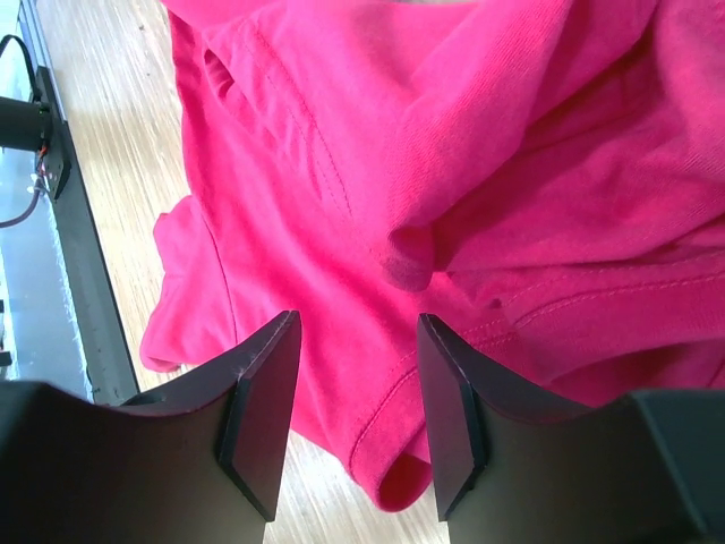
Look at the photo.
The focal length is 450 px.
Tell me the distance from the camera to pixel (603, 20). 9.8 cm
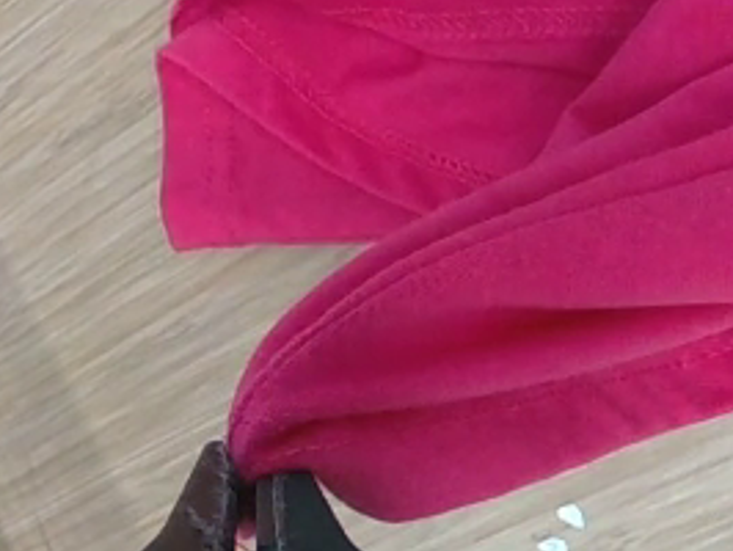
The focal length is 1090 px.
Tell me the distance from the camera to pixel (216, 227). 29.6 cm
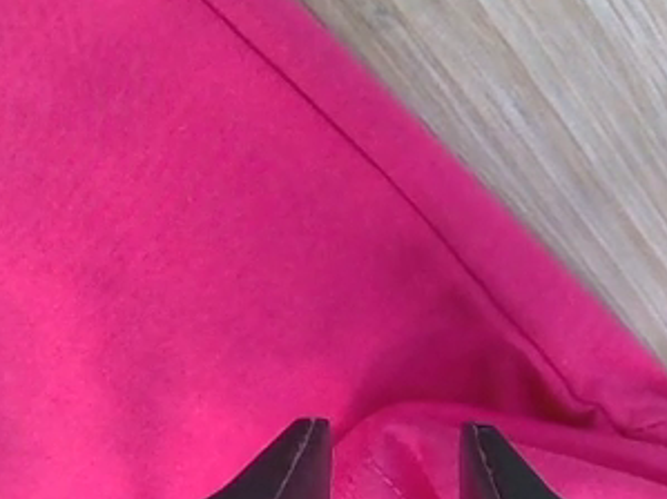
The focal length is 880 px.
Tell me the distance from the camera to pixel (79, 72). 14.2 cm
